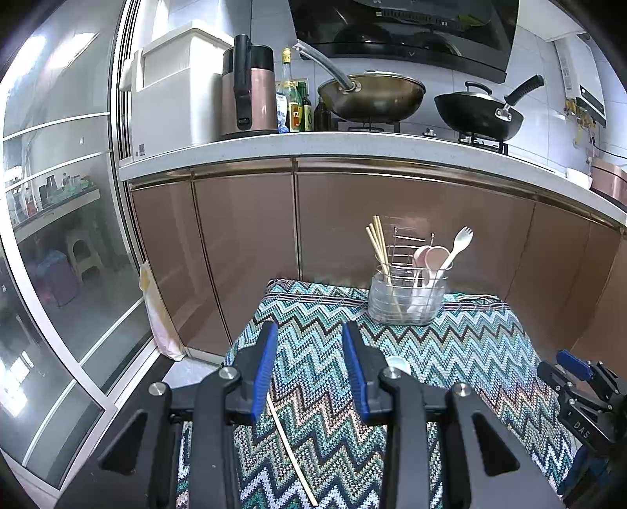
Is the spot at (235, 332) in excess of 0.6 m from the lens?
Yep.
